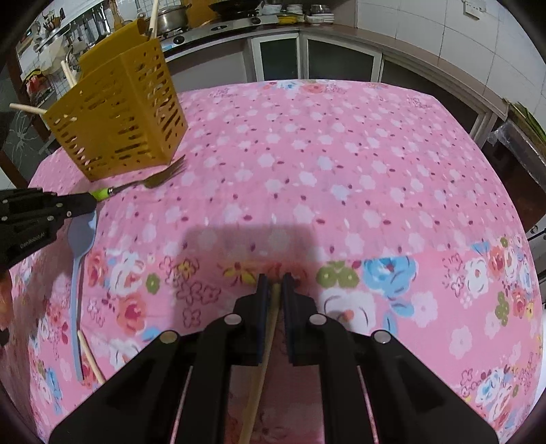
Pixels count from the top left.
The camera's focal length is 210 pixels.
the surface at (299, 74) z-depth = 41.9 inches.
lens-to-surface at (224, 145) distance = 7.8 inches.
farther object (the surface at (115, 213) | the surface at (451, 249)) = The surface at (115, 213).
the surface at (137, 230) depth value = 6.1 inches.
true distance the surface at (137, 230) to the surface at (416, 184) = 9.9 inches.
the surface at (337, 219) depth value = 5.7 inches.
lens-to-surface at (416, 184) distance = 6.2 inches.
